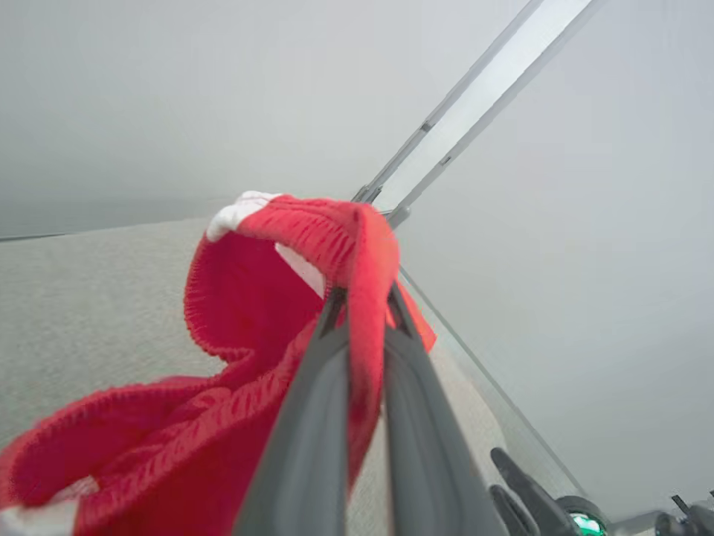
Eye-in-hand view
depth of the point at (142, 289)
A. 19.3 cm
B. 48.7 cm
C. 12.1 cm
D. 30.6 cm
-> D
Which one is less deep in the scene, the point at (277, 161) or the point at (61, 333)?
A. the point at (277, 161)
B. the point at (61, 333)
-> B
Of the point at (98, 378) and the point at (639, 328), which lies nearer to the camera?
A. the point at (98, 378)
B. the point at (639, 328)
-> A
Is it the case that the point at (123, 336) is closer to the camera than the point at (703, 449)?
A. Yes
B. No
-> A
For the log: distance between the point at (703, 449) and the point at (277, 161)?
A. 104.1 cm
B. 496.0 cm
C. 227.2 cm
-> A
